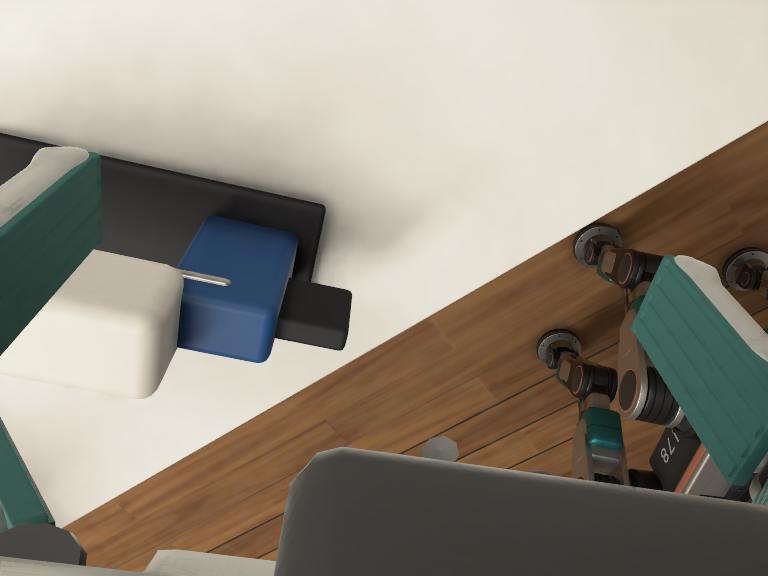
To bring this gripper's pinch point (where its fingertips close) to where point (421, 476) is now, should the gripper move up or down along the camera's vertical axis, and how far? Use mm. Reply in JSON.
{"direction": "down", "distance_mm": 21}

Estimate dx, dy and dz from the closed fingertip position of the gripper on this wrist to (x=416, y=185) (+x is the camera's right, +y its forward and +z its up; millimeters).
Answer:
(18, 202, 47)

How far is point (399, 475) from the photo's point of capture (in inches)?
1.40

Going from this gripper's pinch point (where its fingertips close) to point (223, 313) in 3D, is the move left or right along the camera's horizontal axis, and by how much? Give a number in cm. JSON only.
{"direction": "left", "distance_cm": 7.6}

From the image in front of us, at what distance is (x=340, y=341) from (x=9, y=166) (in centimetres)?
20.9

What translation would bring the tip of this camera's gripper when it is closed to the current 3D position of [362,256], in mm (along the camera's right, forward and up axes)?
(-13, 226, 8)

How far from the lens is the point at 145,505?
5.741ft

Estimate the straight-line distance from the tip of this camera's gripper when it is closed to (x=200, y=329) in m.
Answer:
0.17

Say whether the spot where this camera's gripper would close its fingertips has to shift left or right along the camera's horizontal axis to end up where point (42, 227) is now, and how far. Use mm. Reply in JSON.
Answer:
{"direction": "left", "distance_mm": 70}

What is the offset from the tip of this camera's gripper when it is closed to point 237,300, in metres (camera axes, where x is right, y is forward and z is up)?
(-0.070, 0.139, -0.017)

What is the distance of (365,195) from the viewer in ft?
1.24

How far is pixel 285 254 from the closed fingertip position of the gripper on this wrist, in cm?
19.4

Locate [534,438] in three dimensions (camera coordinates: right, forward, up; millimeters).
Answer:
(371, 1624, -371)

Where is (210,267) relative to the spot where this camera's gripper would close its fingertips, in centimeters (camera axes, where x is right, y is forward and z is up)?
(-8.7, 15.7, -0.1)

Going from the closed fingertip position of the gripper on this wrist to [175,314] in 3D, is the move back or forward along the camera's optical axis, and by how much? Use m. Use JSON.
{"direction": "forward", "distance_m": 0.130}

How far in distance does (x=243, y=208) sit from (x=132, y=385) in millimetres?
125

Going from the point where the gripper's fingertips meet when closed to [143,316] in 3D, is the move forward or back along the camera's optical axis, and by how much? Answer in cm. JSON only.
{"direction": "forward", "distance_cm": 10.4}

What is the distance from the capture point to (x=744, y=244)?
4.419 ft

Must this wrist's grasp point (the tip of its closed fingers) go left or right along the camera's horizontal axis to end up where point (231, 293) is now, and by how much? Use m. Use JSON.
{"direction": "left", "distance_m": 0.073}

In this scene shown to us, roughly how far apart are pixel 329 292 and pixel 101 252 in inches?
4.53
